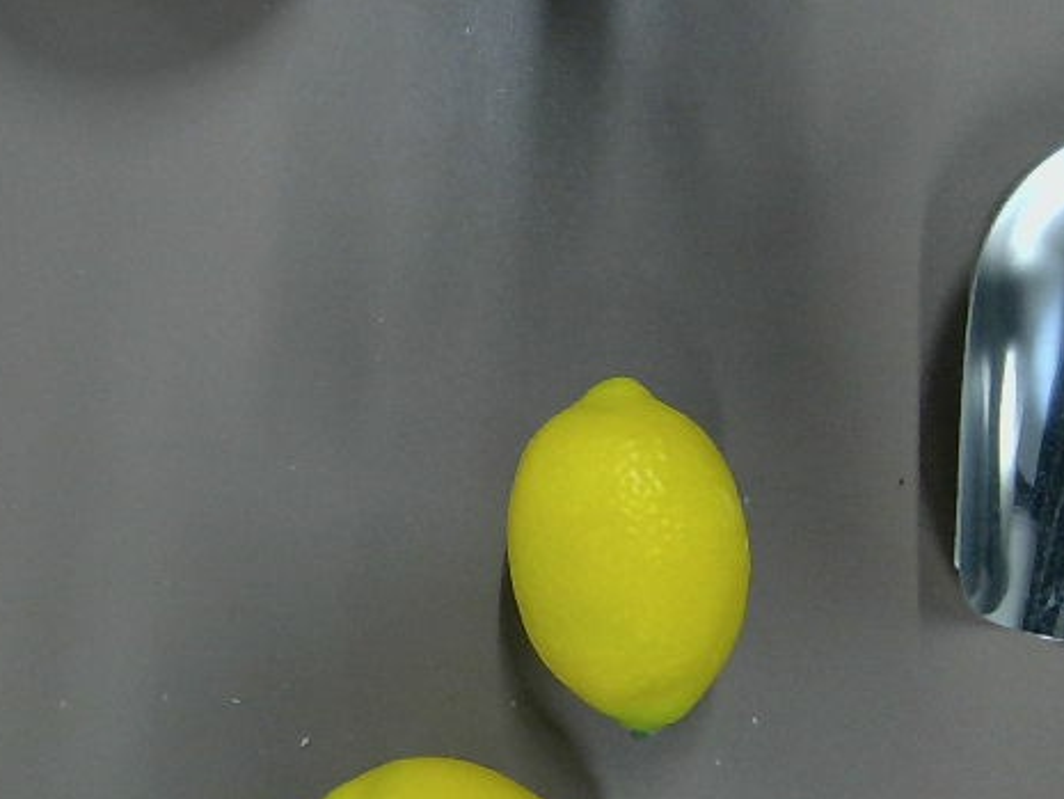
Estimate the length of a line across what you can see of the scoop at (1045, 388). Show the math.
Actual span ≈ 13.7 cm
Opposite edges: (1045, 159), (1045, 635)
Span in pixels = 635 − 159 = 476 px
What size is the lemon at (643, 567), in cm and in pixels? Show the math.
Actual span ≈ 7.3 cm
Opposite edges: (526, 450), (728, 652)
Span in pixels = √((728 − 526)² + (652 − 450)²) = 286 px
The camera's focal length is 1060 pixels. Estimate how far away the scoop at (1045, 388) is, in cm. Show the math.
Depth = focal length × actual span ÷ span in pixels = 1060 × 13.7 ÷ 476 = 30.5 cm
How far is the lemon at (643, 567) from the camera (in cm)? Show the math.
Depth = focal length × actual span ÷ span in pixels = 1060 × 7.3 ÷ 286 = 27.1 cm
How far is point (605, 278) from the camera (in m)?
0.338
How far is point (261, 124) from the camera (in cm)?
35.6
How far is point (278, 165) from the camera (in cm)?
35.3
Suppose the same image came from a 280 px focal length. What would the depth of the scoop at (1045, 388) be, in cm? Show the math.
Depth = focal length × actual span ÷ span in pixels = 280 × 13.7 ÷ 476 = 8.1 cm
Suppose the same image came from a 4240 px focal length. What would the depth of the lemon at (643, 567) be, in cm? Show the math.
Depth = focal length × actual span ÷ span in pixels = 4240 × 7.3 ÷ 286 = 108.2 cm
